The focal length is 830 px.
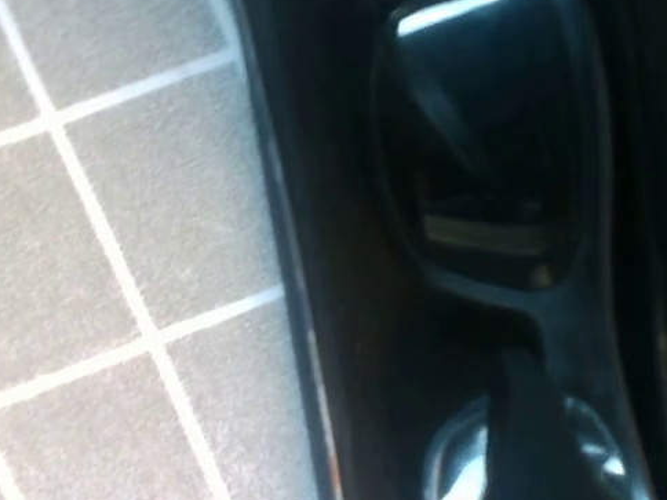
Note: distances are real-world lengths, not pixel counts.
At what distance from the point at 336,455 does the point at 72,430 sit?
55 mm

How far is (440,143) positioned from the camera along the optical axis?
0.534ft

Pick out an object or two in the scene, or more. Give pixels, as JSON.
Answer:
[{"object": "glasses", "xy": [503, 232]}]

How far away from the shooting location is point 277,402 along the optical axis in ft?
0.575

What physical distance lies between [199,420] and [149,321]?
0.077 feet

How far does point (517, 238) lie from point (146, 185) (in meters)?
0.075

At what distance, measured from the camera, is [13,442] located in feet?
0.564

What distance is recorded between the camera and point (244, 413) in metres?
0.175

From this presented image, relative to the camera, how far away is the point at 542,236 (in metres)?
0.164

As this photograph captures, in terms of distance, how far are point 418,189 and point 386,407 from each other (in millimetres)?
44

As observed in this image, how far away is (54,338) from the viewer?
170 mm

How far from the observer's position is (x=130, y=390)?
0.566 feet

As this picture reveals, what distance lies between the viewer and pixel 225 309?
0.172 meters

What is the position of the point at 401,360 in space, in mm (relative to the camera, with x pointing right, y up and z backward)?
(14, -22, -166)

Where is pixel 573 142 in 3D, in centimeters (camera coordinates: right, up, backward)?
(4.7, 2.1, -16.4)
